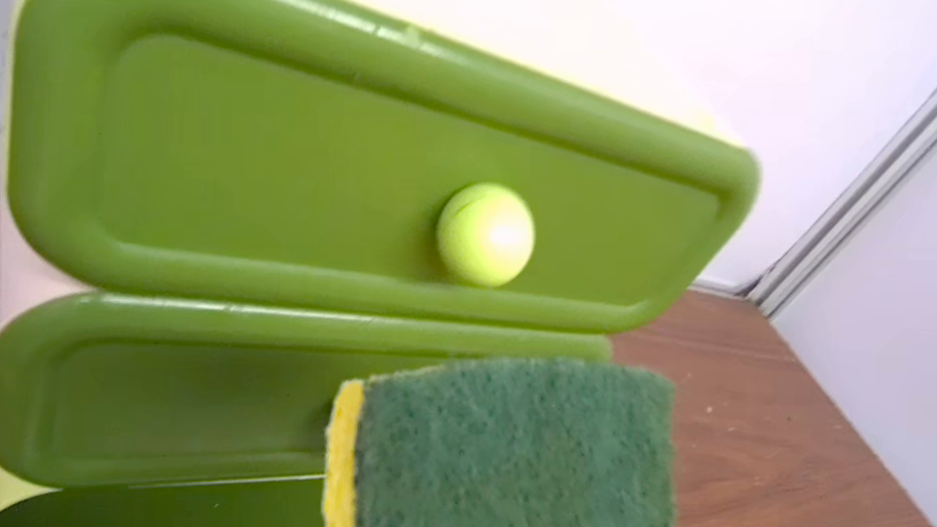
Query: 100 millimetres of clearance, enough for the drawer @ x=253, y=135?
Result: Yes.
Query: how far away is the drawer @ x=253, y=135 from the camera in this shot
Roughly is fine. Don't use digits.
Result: One hundred thirty-two millimetres.
